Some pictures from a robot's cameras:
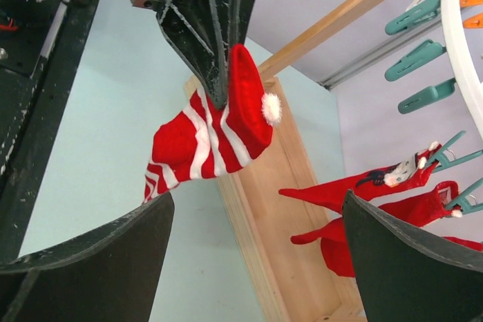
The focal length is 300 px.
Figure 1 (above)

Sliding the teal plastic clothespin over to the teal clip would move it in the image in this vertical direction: up.
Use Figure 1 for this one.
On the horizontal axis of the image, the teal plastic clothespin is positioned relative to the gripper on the right.
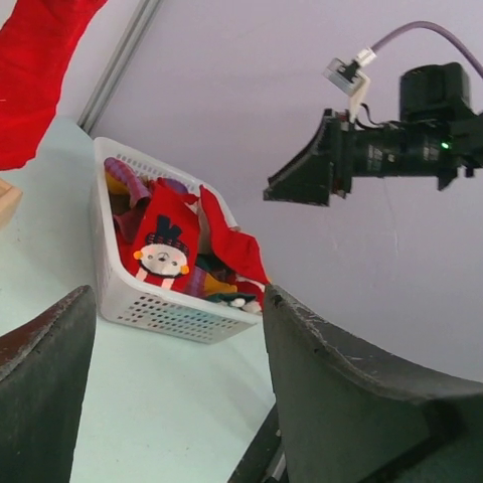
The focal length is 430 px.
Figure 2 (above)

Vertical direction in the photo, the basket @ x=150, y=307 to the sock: up.
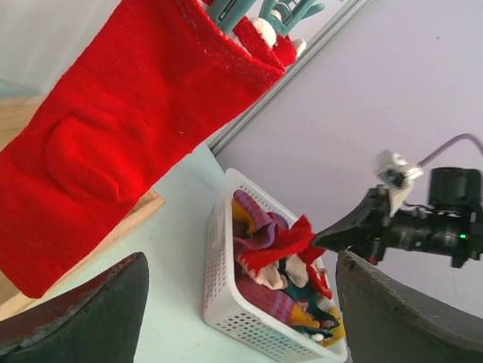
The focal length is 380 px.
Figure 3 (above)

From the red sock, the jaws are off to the right as seen in the photo.
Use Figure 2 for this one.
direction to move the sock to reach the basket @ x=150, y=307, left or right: right
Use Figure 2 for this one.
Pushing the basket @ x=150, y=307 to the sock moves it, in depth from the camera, closer
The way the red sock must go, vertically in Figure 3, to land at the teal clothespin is up.
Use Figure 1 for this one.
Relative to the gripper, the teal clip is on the right.
